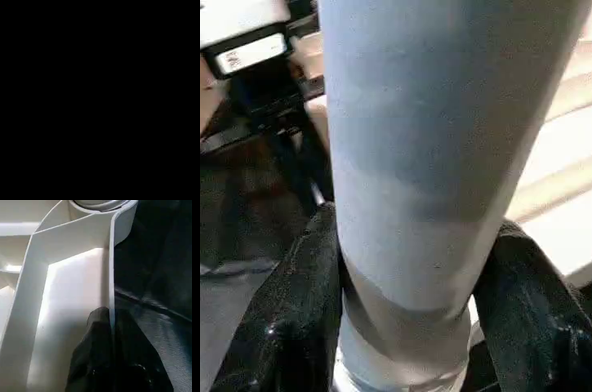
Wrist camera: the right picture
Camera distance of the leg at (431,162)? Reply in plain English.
Around 0.049 m.
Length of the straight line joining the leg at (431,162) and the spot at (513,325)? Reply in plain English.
It's about 0.041 m.
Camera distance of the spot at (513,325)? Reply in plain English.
Somewhere near 0.068 m.
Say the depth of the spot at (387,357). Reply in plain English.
It's 0.086 m away.
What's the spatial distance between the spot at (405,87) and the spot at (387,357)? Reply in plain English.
0.072 m or so.
